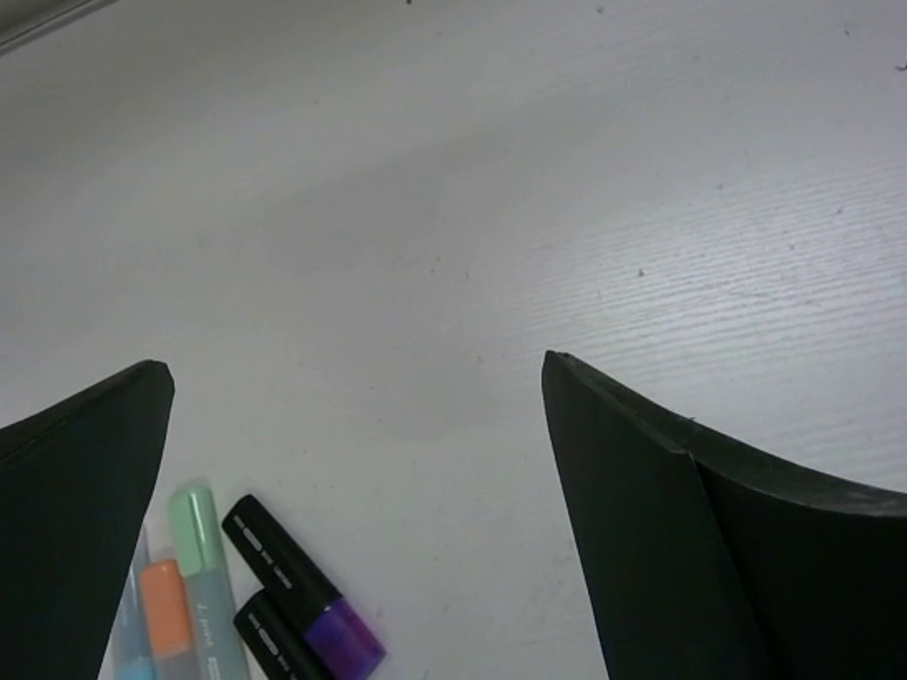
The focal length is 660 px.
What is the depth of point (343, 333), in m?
0.357
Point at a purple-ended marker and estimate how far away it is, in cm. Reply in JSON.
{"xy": [306, 597], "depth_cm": 30.7}
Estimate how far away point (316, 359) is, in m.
0.358
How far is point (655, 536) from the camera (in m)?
0.091
